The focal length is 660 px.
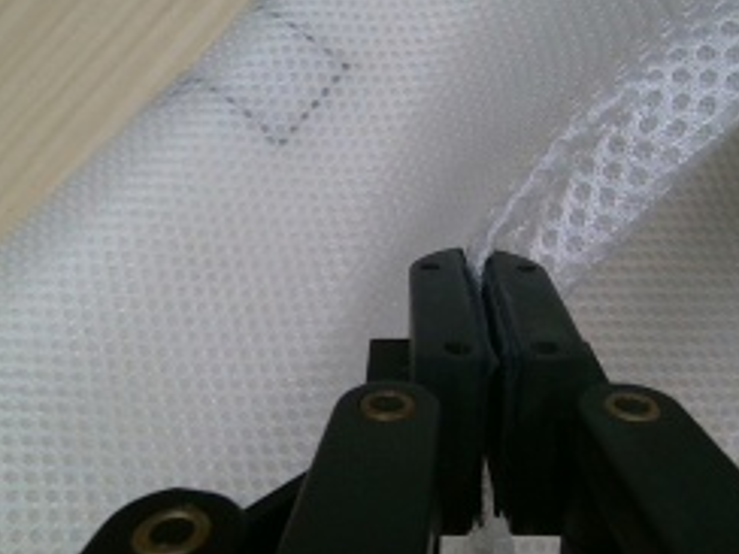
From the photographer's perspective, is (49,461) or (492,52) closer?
(49,461)

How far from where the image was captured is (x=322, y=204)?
0.194 m

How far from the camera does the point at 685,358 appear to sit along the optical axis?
170 millimetres

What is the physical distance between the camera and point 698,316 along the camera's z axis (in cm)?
17.4

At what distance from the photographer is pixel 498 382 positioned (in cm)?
8.3

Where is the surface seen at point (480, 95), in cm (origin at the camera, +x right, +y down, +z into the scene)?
(3.4, -5.5, 20.1)

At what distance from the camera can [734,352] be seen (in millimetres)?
171

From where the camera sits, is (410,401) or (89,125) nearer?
(410,401)

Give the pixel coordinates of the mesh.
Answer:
(631, 125)

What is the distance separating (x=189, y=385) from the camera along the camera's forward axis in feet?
0.588

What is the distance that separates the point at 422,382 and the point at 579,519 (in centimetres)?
2.5

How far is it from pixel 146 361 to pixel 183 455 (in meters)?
0.027

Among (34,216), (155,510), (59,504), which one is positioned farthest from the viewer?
(34,216)

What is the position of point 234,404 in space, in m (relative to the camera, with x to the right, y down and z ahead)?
(-0.035, 0.034, 0.177)

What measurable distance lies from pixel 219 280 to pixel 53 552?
0.261ft

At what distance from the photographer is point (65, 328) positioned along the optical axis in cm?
18.4

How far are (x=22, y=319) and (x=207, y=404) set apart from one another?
5.6cm

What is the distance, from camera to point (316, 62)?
0.208 m
